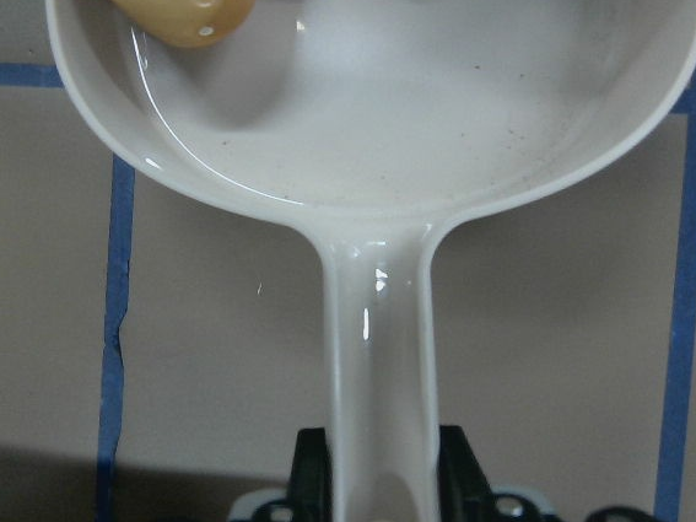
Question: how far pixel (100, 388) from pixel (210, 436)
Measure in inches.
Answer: I get 2.1 inches.

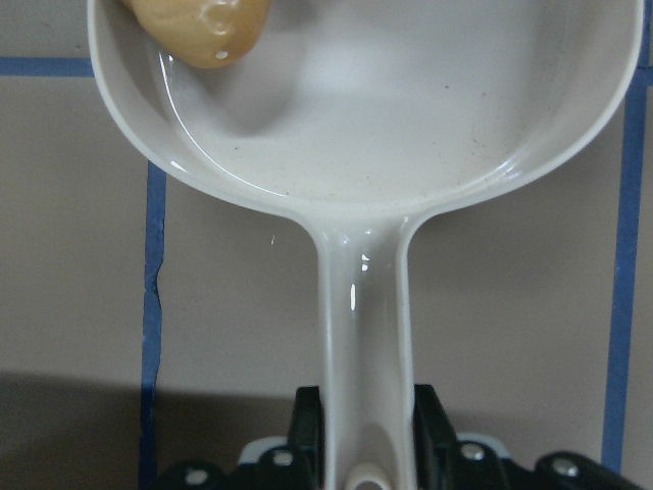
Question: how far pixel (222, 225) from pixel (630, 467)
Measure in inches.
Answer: I get 9.5 inches.

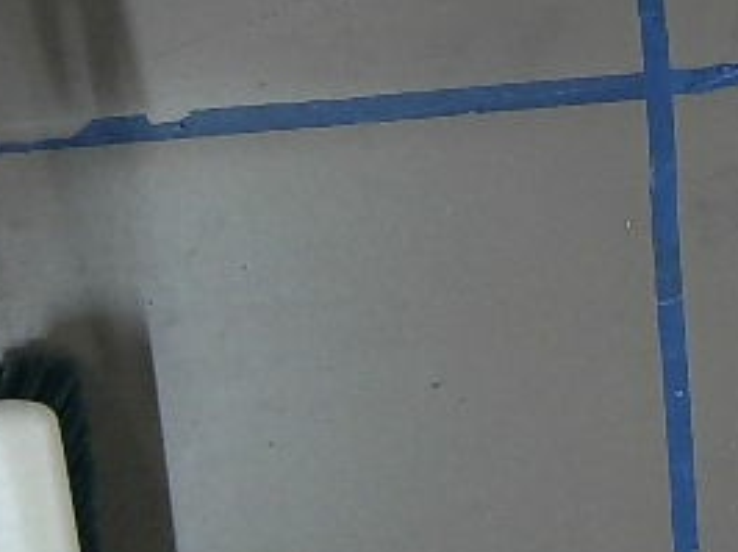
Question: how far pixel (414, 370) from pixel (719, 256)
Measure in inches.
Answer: I get 4.9 inches.

